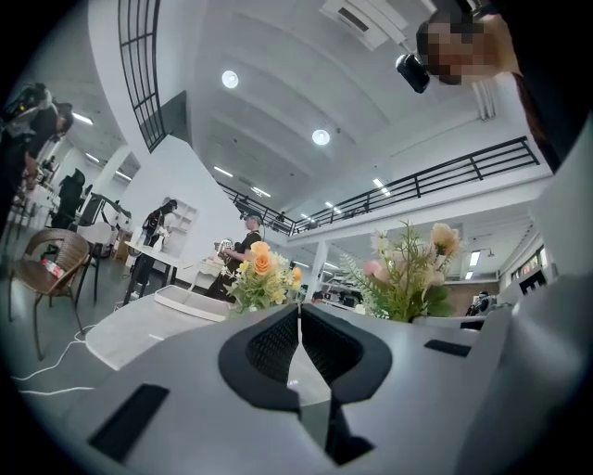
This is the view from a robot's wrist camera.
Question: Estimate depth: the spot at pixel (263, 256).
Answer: 0.8 feet

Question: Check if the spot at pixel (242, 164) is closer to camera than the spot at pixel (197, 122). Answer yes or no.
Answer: no

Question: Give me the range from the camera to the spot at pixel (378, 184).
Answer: 16.7 feet

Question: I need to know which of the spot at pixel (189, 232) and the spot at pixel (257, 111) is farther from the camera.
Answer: the spot at pixel (257, 111)

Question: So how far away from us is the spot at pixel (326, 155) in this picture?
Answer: 17.4 feet

